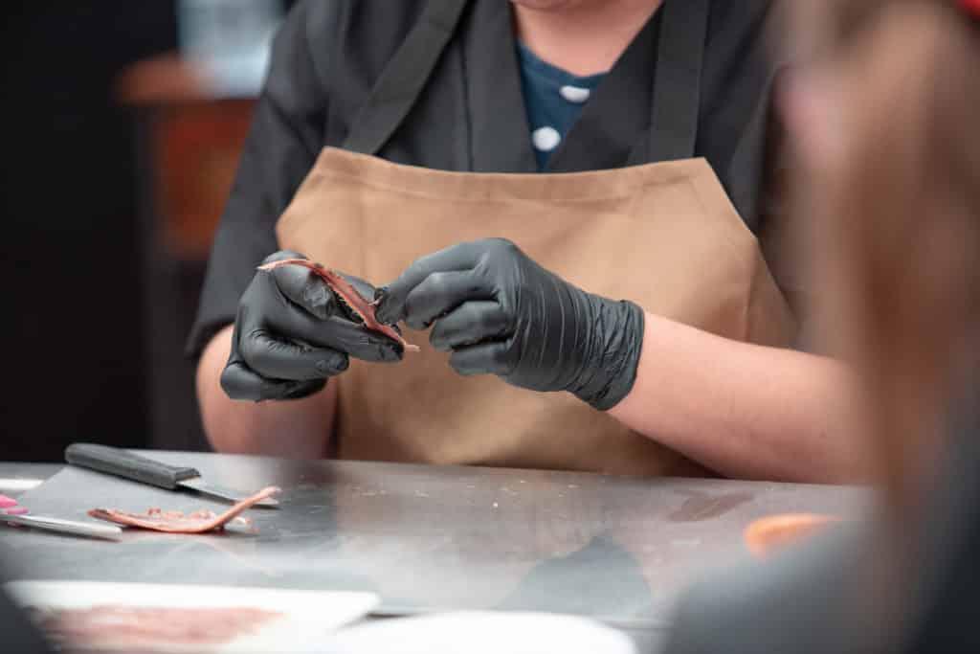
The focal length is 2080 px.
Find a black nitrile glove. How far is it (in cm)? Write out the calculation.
Location: (519, 321)
Edges: (397, 280), (636, 364)
Span in pixels = sqrt((636 - 397)^2 + (364 - 280)^2) = 253 px
True span: about 17.9 cm
Depth = focal length * true span / span in pixels = 2080 * 17.9 / 253 = 147.2 cm
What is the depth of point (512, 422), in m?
1.542
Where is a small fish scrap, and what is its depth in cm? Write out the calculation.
Location: (185, 520)
Edges: (88, 514), (278, 490)
Span in pixels = sqrt((278 - 88)^2 + (514 - 490)^2) = 192 px
True span: about 12.6 cm
Depth = focal length * true span / span in pixels = 2080 * 12.6 / 192 = 136.5 cm
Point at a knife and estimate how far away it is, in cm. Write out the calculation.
Location: (147, 471)
Edges: (65, 449), (277, 504)
Span in pixels = sqrt((277 - 65)^2 + (504 - 449)^2) = 219 px
True span: about 15.6 cm
Depth = focal length * true span / span in pixels = 2080 * 15.6 / 219 = 148.2 cm
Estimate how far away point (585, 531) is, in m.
1.354
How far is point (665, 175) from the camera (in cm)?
154.1
